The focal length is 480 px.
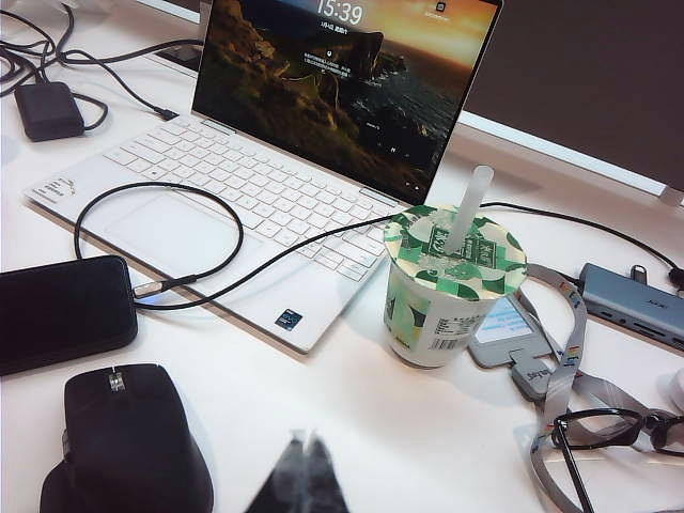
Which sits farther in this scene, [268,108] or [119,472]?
[268,108]

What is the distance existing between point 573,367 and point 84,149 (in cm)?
49.1

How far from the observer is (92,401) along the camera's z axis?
26.2 centimetres

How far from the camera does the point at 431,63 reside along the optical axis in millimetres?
452

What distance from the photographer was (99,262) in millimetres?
366

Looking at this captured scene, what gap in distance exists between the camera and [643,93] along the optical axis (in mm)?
525

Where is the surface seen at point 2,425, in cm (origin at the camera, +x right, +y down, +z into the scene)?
(-20.1, 9.9, 28.1)

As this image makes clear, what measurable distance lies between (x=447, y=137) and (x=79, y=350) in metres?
0.350

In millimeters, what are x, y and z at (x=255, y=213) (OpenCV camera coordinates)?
(-85, -38, 447)

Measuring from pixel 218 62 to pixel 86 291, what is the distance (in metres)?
0.311

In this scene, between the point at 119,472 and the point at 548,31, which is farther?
the point at 548,31

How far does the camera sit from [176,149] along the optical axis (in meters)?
0.508

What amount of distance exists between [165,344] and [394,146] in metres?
0.282

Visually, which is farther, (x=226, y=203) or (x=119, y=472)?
(x=226, y=203)

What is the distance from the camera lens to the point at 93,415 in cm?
25.2

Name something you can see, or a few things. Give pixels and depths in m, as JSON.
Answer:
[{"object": "plug", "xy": [150, 286], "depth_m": 0.360}]

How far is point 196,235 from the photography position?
16.30 inches

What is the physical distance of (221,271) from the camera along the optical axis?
387 millimetres
